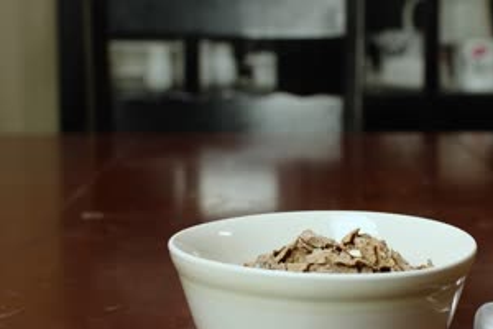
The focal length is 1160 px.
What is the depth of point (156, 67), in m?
4.004
